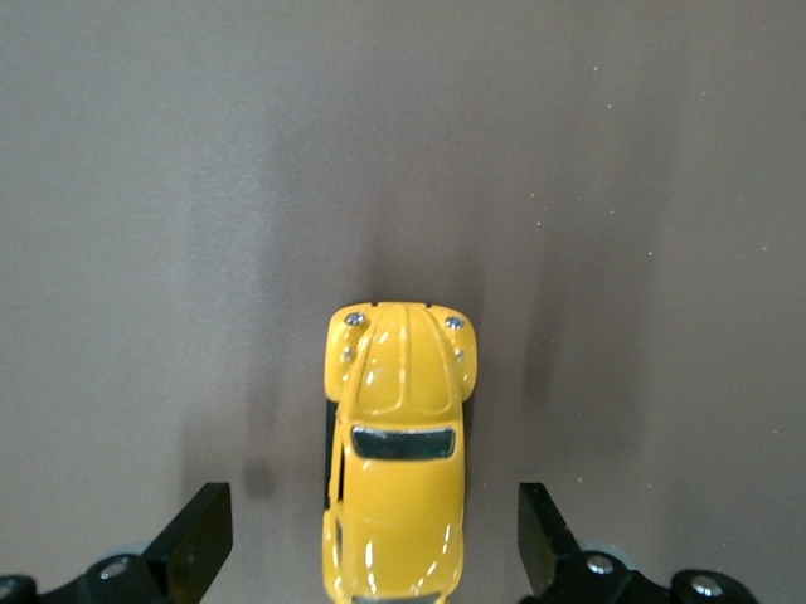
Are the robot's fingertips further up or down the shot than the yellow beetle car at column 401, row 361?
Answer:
Down
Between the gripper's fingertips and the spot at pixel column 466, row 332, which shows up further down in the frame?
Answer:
The gripper's fingertips
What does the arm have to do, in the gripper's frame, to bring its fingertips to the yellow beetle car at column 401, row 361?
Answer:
Right: 9 mm / up: 48 mm / back: 18 mm
